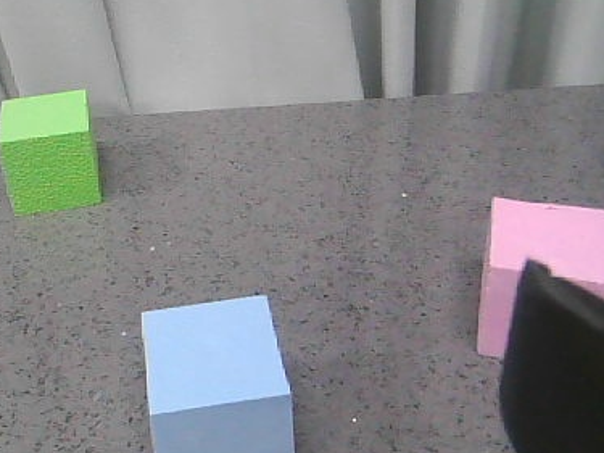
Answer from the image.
> From which side of the photo should a sideways-moving cover start so that the green cube @ 47,142 stays visible longer than the smoother blue block @ 215,373, right or left?
right
> Suppose the smoother blue block @ 215,373 and the green cube @ 47,142 were shifted, keeping their distances from the camera, so it looked straight through both. Which would be in front, the smoother blue block @ 215,373 or the green cube @ 47,142?
the smoother blue block
> As the camera sees it, on which side, left or right, is the green cube @ 47,142 free to be touched without a sideways swipe also catching the smoother blue block @ 215,373?
left
> Rebuilding this photo as paper cutout layers, should the smoother blue block @ 215,373 be placed behind the green cube @ 47,142?
no
